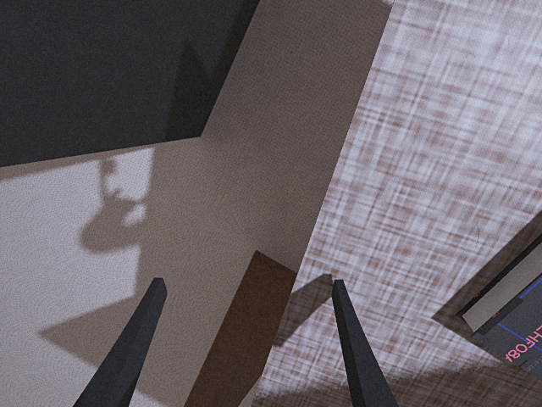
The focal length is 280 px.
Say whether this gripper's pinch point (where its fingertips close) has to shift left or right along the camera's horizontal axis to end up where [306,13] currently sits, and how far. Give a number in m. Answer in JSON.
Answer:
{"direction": "right", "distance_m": 0.111}

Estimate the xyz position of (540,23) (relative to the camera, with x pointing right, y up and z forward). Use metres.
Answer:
(0.095, 0.064, 0.098)

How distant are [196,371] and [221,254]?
0.600m

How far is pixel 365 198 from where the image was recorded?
12.5cm

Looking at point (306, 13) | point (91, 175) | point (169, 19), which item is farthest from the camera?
point (91, 175)

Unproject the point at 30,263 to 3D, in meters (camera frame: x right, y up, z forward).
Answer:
(-1.032, -0.256, 1.191)

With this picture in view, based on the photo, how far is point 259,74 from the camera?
837 millimetres

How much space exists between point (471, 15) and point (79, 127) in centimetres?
48.0

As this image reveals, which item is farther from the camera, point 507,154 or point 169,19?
point 169,19

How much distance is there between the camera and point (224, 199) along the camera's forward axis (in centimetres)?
97.1

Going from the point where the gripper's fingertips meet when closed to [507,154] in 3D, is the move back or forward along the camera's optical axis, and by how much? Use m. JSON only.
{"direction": "back", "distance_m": 0.024}

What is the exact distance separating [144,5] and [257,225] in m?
0.692

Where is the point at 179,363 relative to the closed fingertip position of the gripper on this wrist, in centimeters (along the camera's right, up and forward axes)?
(-39.4, -66.4, 109.1)

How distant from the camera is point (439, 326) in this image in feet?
0.452

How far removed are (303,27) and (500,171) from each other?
32.52 inches

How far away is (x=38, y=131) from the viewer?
14.04 inches

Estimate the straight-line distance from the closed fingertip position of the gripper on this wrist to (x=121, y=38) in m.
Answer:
0.436

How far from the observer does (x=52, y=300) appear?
1235 millimetres

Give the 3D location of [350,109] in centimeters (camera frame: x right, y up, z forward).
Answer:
(23.5, 27.8, 82.7)

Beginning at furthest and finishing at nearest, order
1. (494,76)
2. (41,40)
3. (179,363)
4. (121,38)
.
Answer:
1. (179,363)
2. (121,38)
3. (41,40)
4. (494,76)

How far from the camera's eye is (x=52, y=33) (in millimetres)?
309

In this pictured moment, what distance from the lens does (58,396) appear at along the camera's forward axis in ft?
4.658

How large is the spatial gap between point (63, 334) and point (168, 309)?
22.84 inches

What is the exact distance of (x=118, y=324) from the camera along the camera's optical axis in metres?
1.215

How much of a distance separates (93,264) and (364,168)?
1.303 metres

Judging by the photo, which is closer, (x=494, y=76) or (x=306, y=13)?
(x=494, y=76)
